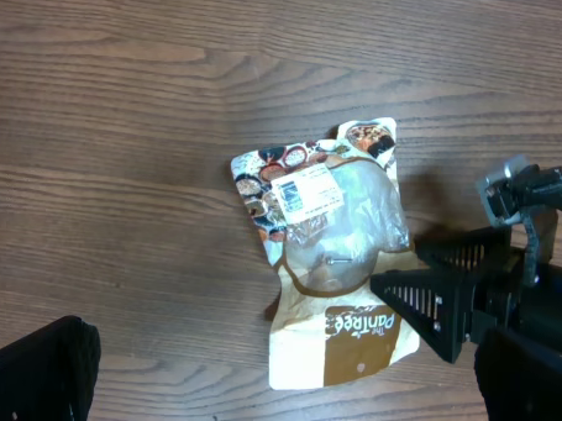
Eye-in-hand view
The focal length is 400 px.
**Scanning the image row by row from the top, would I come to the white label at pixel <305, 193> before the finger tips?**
yes

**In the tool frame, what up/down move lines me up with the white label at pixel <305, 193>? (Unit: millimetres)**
down by 62

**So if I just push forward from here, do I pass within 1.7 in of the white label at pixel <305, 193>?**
no

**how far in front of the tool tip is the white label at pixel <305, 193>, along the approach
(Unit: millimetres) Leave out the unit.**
216

